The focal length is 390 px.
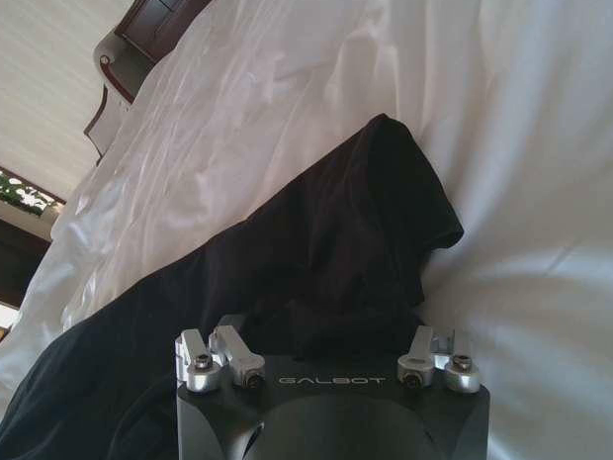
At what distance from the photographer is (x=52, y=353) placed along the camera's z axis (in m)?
0.379

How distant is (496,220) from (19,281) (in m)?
5.012

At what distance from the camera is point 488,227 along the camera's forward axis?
0.563 feet

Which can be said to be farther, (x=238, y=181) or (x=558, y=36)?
(x=238, y=181)

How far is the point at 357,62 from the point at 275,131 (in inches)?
3.76

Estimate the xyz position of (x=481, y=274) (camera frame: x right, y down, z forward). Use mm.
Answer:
(75, 19, 166)

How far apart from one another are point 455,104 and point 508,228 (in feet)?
0.283

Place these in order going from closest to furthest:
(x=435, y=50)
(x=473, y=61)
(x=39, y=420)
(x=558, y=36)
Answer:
(x=558, y=36)
(x=473, y=61)
(x=435, y=50)
(x=39, y=420)

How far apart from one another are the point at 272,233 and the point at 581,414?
6.94 inches

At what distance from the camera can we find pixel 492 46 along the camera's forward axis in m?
0.213

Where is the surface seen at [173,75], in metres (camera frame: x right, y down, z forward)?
(-0.348, -0.404, 1.003)

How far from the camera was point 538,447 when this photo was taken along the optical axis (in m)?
0.131

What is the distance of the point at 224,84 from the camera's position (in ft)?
1.858

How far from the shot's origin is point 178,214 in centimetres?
41.4

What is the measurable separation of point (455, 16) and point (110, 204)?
2.227 ft

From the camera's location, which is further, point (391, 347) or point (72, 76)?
point (72, 76)

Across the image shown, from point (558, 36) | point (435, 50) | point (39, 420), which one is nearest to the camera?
point (558, 36)

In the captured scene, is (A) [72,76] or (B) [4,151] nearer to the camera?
(A) [72,76]

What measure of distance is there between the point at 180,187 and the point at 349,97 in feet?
0.777

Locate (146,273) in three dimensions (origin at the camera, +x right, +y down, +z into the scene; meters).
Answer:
(-0.165, 0.045, 0.394)

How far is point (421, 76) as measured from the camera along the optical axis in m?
0.251

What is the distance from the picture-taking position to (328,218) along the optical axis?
208 mm

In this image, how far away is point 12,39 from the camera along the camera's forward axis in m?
3.045
